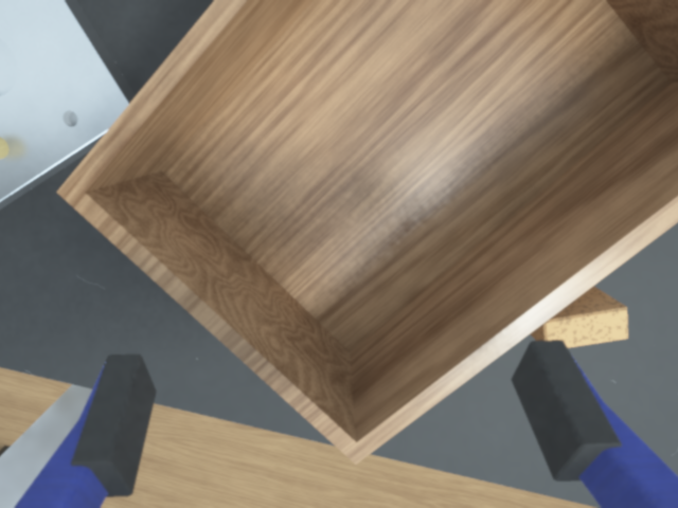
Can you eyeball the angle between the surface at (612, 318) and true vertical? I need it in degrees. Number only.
89
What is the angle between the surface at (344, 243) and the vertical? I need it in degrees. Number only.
90
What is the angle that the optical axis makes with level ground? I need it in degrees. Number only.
74
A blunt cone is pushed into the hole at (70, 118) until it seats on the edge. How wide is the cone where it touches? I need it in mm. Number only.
8
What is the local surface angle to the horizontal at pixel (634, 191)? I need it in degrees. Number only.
90
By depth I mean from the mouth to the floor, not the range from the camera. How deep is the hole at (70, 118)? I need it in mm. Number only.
5
